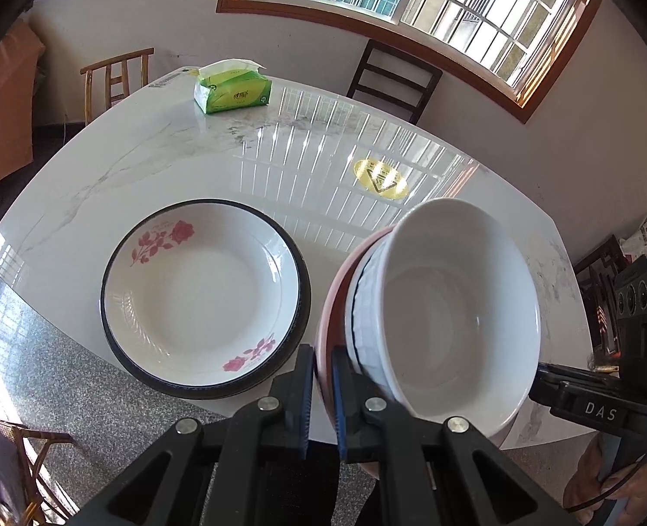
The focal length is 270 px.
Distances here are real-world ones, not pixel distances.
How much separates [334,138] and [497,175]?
538 millimetres

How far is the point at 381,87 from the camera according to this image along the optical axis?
3.239ft

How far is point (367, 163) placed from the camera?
0.43m

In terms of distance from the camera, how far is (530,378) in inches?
4.08

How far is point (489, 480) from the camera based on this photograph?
0.04 m

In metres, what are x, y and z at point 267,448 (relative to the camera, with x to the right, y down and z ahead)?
(-0.015, 0.050, 0.058)

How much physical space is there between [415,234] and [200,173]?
1.006ft

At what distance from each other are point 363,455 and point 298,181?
1.134 ft

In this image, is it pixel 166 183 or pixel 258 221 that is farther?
pixel 166 183

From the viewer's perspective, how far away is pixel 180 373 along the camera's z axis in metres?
0.17

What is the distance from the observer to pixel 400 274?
0.14 m

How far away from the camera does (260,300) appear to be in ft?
0.77

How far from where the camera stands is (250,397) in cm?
19.8

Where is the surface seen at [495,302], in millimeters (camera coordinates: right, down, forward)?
(107, 23, 139)

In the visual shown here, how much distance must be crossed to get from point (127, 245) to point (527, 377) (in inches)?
12.68

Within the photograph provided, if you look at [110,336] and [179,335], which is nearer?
[110,336]

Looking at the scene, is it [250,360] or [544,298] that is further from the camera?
[544,298]
